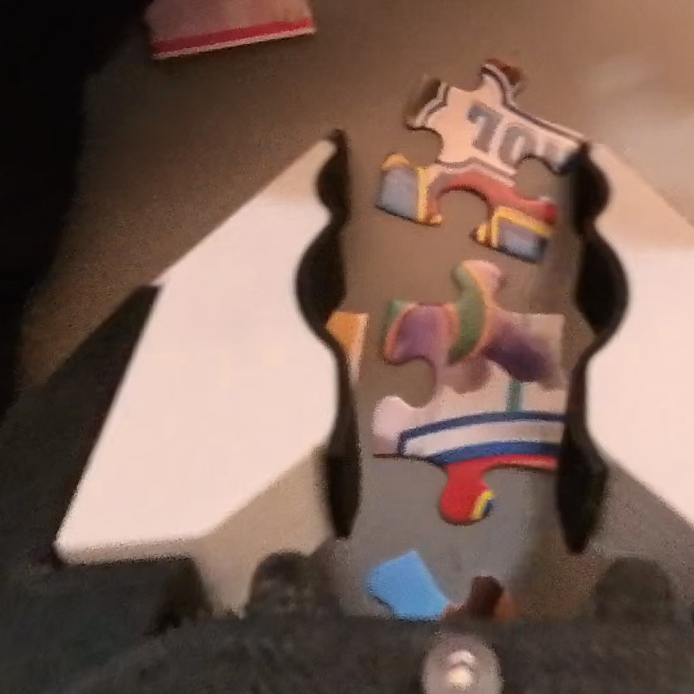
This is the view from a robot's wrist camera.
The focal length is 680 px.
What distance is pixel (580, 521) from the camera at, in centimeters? 8.0 centimetres.
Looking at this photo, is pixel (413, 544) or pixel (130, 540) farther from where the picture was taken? Pixel (413, 544).
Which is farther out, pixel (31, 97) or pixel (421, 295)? Pixel (421, 295).
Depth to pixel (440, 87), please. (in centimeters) 14.9 centimetres.
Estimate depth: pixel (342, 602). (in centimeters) 15.4 centimetres.
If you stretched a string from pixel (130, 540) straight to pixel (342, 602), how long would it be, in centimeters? 9.1 centimetres.
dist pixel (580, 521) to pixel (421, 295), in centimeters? 7.8 centimetres.
